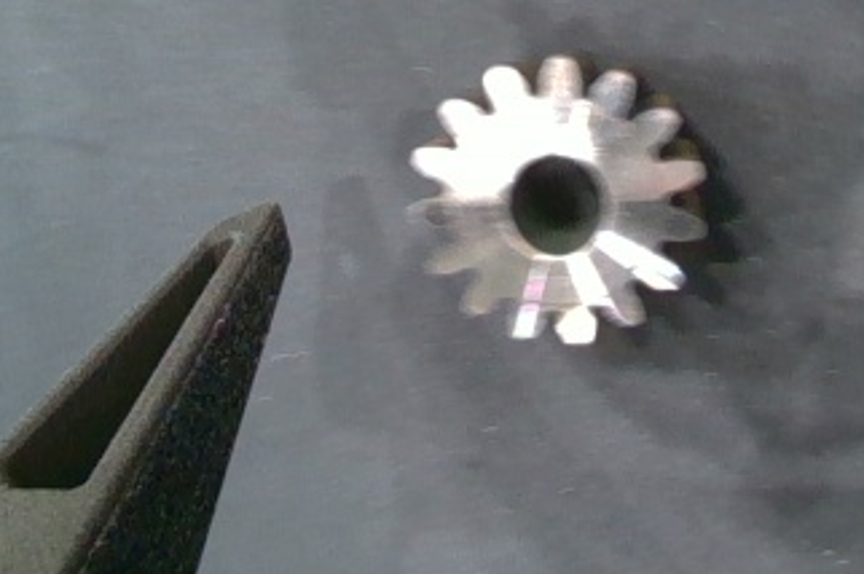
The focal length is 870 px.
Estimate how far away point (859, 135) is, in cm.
14.4
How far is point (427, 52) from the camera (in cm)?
14.7
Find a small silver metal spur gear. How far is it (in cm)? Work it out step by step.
Location: (567, 240)
Edges: (558, 57), (558, 336)
Apparent size = 336 - 57 = 279 px
True size ≈ 4.2 cm
Depth = focal length * true size / apparent size = 870 * 4.2 / 279 = 13.1 cm
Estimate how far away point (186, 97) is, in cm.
15.4
